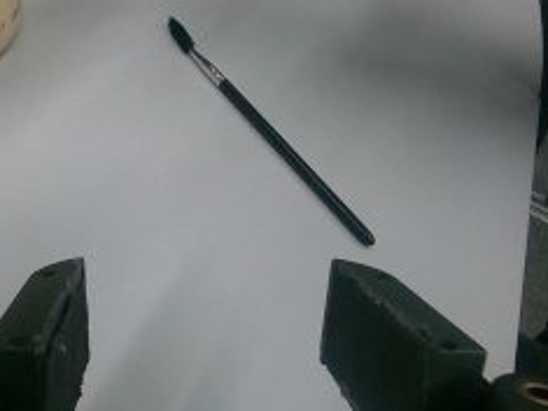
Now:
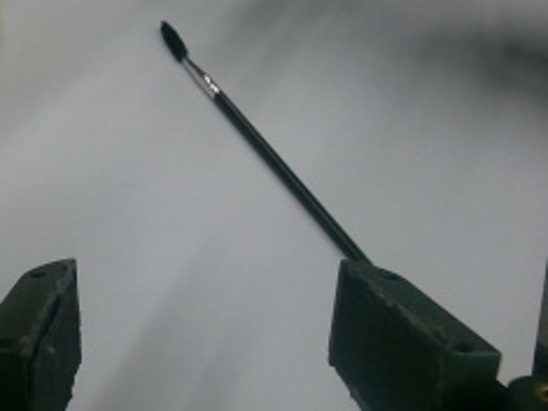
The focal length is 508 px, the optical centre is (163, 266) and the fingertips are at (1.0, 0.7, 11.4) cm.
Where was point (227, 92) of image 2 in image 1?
[231, 80]
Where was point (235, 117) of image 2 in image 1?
[240, 103]
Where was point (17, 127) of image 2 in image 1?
[36, 105]
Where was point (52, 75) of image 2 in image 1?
[68, 61]
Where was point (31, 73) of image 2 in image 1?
[48, 58]
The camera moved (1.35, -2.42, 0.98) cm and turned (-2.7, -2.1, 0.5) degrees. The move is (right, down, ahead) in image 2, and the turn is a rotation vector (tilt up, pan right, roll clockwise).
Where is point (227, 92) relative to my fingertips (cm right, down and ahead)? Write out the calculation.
In image 1: (231, 80)
Lens distortion: small
With the camera's turn undone = (231, 80) rotated by (2.7, 2.1, -0.5) degrees = (250, 51)
Parallax in y = 51 - 92 = -41 px
Pixels from centre = 51 - 266 = -215 px
Depth = (focal length * move down - pixels from centre * move ahead) / parallax = (508 * (-2.42) - (-215) * 0.98) / (-41) = (-1229.36 - (-210.7)) / (-41) = -1018.66 / (-41) = 24.8 cm
Right of the camera = (x - centre x) * depth / focal length = (227 - 163) * 24.8 / 508 = 3.1 cm
Down from the camera = (y - centre y) * depth / focal length = (92 - 266) * 24.8 / 508 = -8.5 cm
From the fingertips = (right, down, depth) - fingertips = (3.1, -8.5, 24.8) - (1.0, 0.7, 11.4) = (2.1, -9.2, 13.4) cm
Would the fingertips close on that exact spot? no
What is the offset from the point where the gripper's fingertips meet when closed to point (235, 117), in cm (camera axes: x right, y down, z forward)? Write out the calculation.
In image 1: (240, 103)
Lens distortion: small
With the camera's turn undone = (240, 103) rotated by (2.7, 2.1, -0.5) degrees = (259, 74)
Parallax in y = 74 - 117 = -43 px
Pixels from centre = 74 - 266 = -192 px
Depth = (focal length * move down - pixels from centre * move ahead) / parallax = (508 * (-2.42) - (-192) * 0.98) / (-43) = (-1229.36 - (-188.16)) / (-43) = -1041.2 / (-43) = 24.2 cm
Right of the camera = (x - centre x) * depth / focal length = (235 - 163) * 24.2 / 508 = 3.4 cm
Down from the camera = (y - centre y) * depth / focal length = (117 - 266) * 24.2 / 508 = -7.1 cm
From the fingertips = (right, down, depth) - fingertips = (3.4, -7.1, 24.2) - (1.0, 0.7, 11.4) = (2.4, -7.8, 12.8) cm
Would the fingertips close on that exact spot? no
